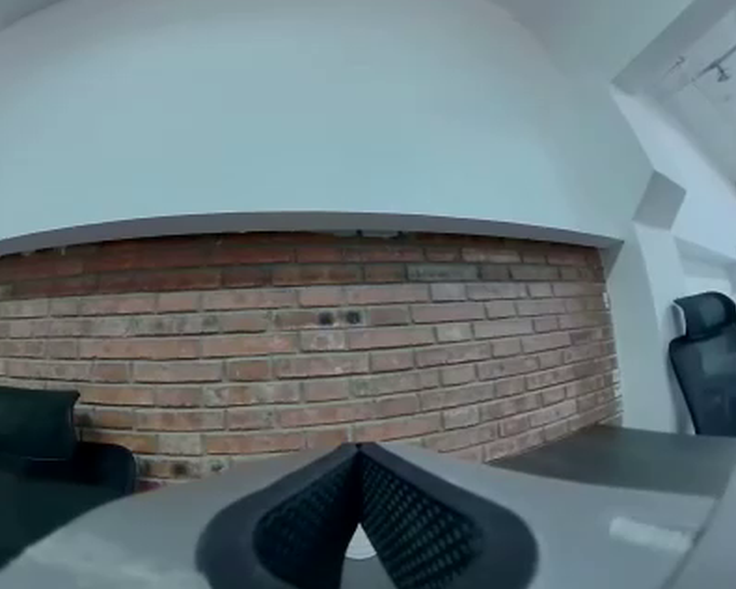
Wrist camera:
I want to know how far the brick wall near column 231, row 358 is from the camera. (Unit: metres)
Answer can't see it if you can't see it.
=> Depth: 0.608 m.
